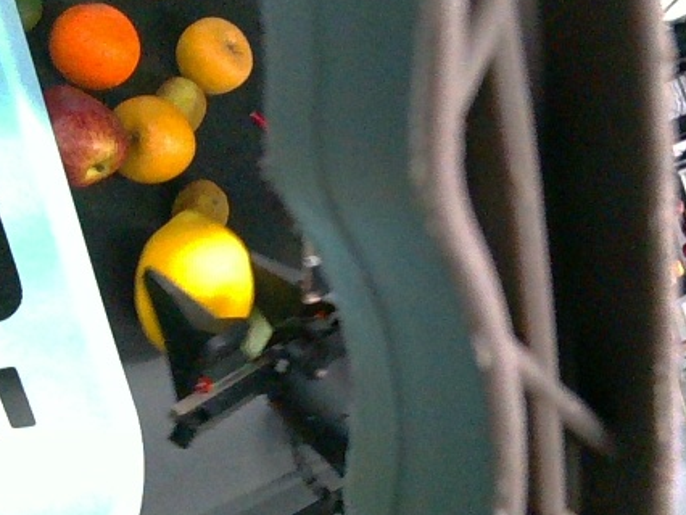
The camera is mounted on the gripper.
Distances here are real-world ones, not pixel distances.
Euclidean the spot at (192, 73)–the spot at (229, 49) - 4.7 cm.
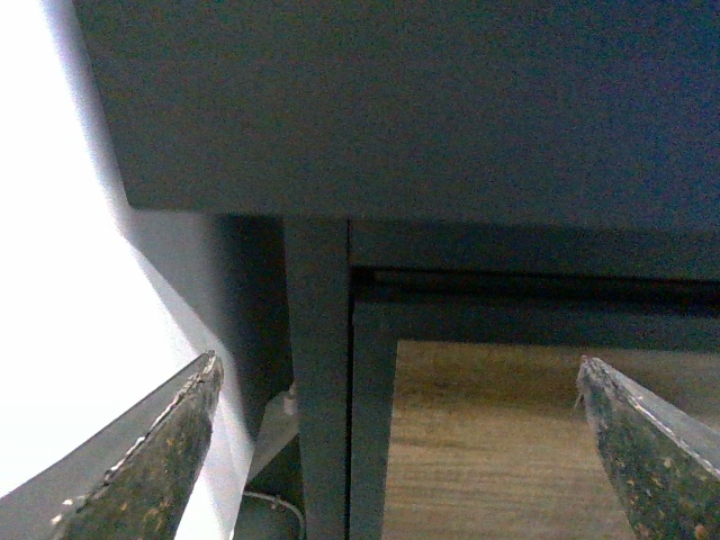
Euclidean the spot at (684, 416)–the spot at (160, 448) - 9.2 cm.
